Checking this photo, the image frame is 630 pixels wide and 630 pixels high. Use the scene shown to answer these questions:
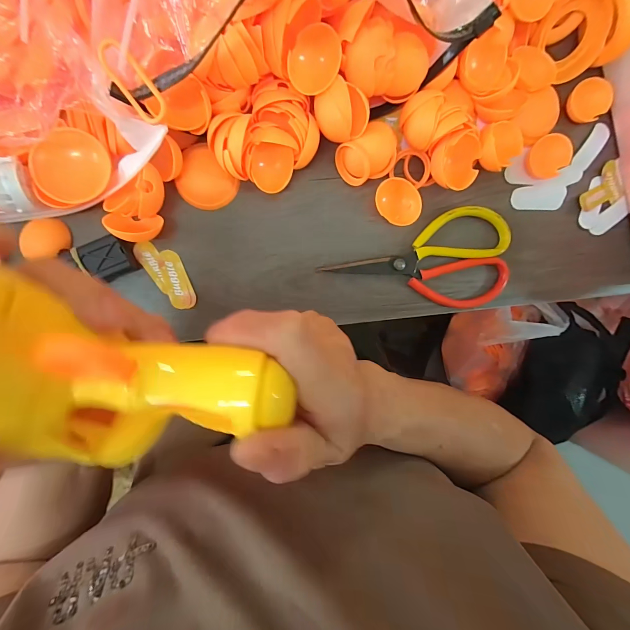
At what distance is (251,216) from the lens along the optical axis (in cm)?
26.4

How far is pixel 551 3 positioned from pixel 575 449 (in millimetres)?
585

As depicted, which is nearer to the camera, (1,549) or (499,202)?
(1,549)

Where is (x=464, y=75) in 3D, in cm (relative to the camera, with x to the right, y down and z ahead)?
(12.1, -19.4, 24.7)

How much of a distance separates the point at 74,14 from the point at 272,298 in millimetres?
234

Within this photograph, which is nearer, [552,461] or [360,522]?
[360,522]

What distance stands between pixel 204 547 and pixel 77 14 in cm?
34.1

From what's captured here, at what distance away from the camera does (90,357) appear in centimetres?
9.2

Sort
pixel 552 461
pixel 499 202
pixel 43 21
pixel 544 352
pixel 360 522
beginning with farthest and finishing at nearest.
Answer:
pixel 544 352
pixel 499 202
pixel 552 461
pixel 43 21
pixel 360 522

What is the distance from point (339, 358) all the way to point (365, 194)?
19.7 centimetres

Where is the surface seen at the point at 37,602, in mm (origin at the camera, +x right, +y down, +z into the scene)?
(-144, 148, 153)

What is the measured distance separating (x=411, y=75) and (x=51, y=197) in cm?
29.3

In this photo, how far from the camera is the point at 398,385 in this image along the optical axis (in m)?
0.203

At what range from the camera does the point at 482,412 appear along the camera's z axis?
24.2 centimetres

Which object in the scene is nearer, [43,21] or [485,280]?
[43,21]

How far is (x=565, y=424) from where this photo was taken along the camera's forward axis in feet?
1.655

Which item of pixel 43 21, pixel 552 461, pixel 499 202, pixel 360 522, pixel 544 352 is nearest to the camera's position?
pixel 360 522

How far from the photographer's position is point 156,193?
23.6 centimetres

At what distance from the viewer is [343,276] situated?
0.915 feet

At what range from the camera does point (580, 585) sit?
160 millimetres

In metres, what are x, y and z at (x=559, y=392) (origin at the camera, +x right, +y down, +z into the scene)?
(0.390, 0.122, 0.494)

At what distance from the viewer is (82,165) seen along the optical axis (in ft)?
0.735

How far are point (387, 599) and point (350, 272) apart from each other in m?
0.220
